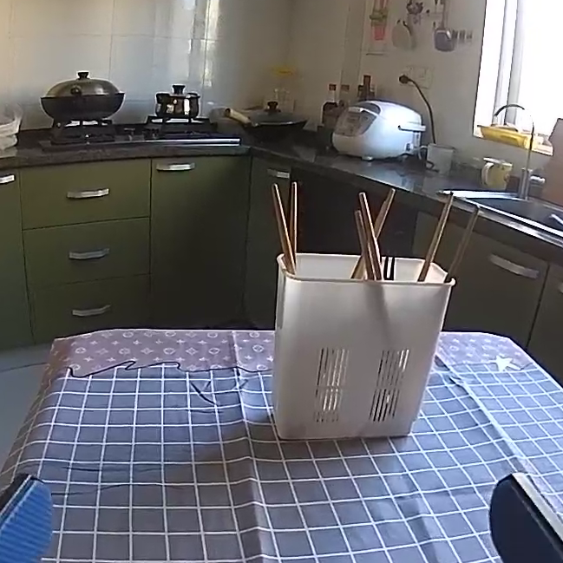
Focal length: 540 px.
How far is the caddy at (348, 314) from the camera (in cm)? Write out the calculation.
Actual span ≈ 14.3 cm
Edge pixels: (275, 314), (445, 316)
Span in the image = √((445 − 275)² + (316 − 314)²) = 170 px
Depth = focal length × actual span ÷ span in the image = 540 × 14.3 ÷ 170 = 45.4 cm
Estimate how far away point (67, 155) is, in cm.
162.0
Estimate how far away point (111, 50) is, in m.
1.988
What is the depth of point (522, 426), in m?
0.516
